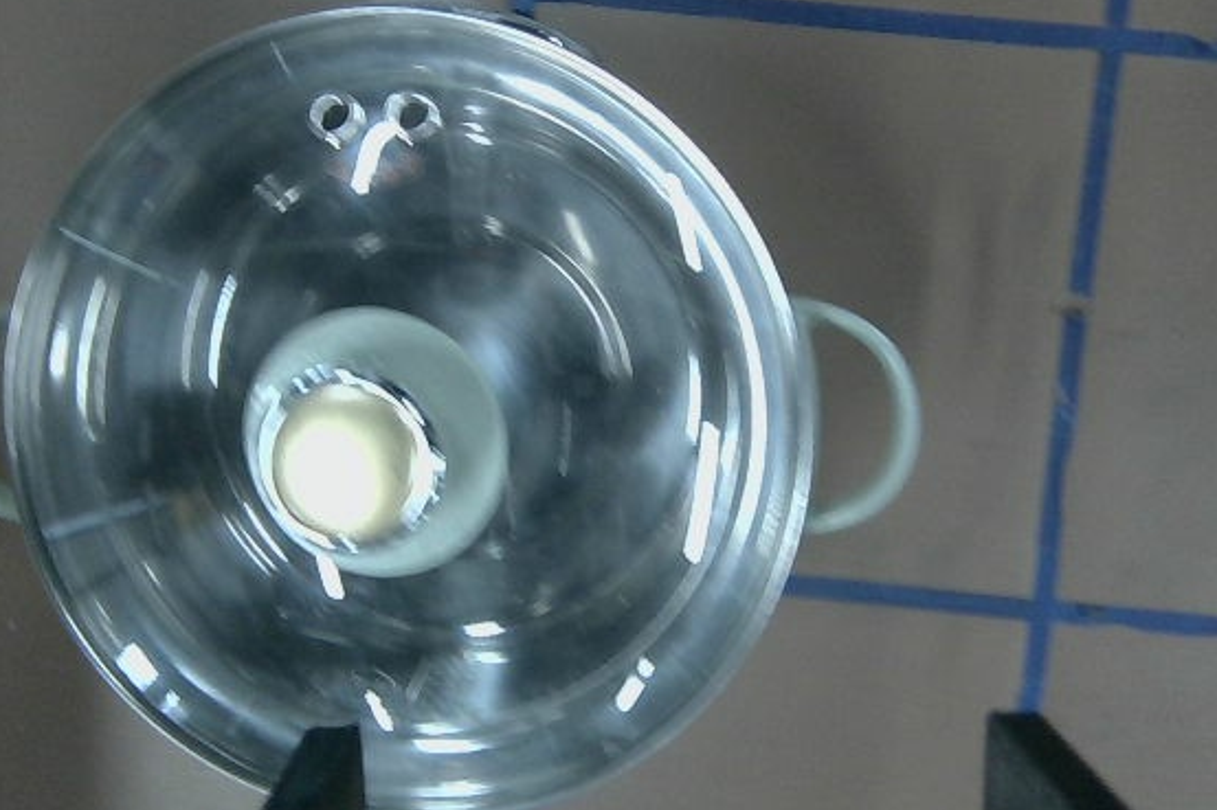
Give me the width of the lid, please. (in centimeters) Tell me briefly.
Something like 23.9 cm.
